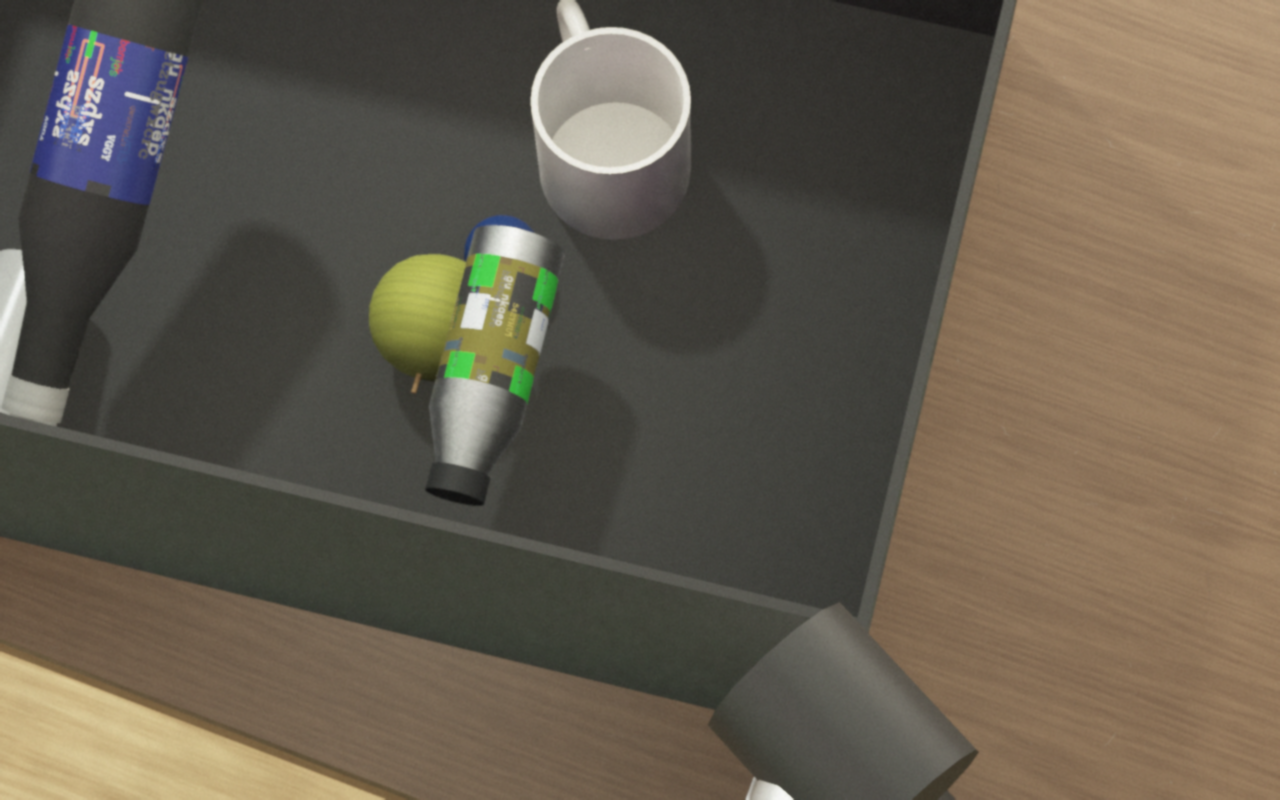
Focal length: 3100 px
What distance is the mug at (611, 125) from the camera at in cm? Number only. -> 165
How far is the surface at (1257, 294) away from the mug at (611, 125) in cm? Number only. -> 35
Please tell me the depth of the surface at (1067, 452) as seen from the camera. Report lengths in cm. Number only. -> 159
